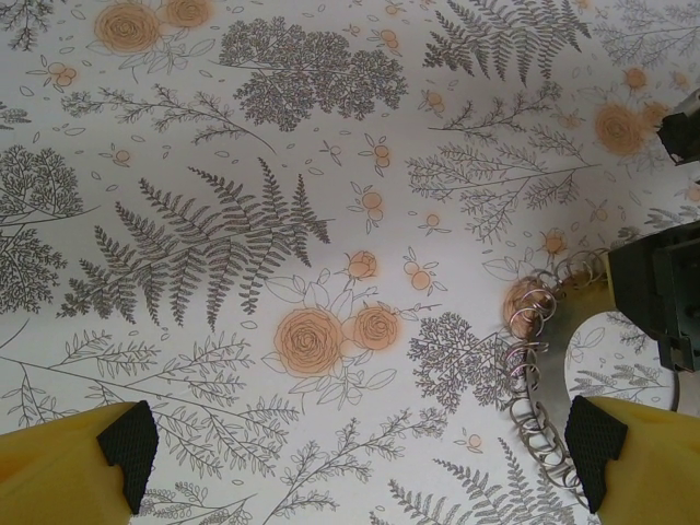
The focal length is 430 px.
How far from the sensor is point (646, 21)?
1.214 feet

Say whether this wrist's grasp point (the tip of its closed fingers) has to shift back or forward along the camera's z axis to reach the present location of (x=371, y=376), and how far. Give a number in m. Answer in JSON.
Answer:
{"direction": "forward", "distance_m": 0.160}

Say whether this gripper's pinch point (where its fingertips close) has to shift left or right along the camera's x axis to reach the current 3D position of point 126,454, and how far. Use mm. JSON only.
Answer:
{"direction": "left", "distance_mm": 47}

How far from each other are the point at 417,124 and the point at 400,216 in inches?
2.82

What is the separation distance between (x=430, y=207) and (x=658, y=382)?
0.644ft

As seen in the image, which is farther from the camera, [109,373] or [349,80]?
[349,80]

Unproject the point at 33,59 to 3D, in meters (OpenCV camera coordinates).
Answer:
(-0.200, -0.127, 0.264)

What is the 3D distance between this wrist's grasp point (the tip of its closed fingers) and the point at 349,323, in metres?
0.166

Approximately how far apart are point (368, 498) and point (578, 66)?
35.6 centimetres

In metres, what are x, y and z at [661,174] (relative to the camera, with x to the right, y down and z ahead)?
(0.242, -0.070, 0.332)

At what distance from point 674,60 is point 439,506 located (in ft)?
1.336

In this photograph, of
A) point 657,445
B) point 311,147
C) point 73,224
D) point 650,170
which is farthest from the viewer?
point 650,170

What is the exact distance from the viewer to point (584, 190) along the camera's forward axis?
1.032 ft

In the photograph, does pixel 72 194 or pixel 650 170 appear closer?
pixel 72 194

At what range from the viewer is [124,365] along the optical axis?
0.759ft

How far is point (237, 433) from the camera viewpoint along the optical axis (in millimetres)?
233

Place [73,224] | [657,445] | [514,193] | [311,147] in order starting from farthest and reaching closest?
1. [514,193]
2. [311,147]
3. [73,224]
4. [657,445]

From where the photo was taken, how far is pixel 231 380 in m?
0.240

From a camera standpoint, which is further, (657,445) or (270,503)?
(270,503)

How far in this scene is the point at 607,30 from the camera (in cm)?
35.9

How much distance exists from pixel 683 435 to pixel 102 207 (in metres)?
0.278

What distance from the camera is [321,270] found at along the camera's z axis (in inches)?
10.40

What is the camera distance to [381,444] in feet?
0.806

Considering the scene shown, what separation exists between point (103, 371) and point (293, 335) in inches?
4.10

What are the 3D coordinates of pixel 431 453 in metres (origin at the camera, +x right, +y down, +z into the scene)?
(0.046, 0.112, 0.249)

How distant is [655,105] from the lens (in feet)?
1.142

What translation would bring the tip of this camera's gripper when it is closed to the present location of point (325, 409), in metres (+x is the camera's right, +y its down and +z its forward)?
(-0.018, 0.050, 0.151)
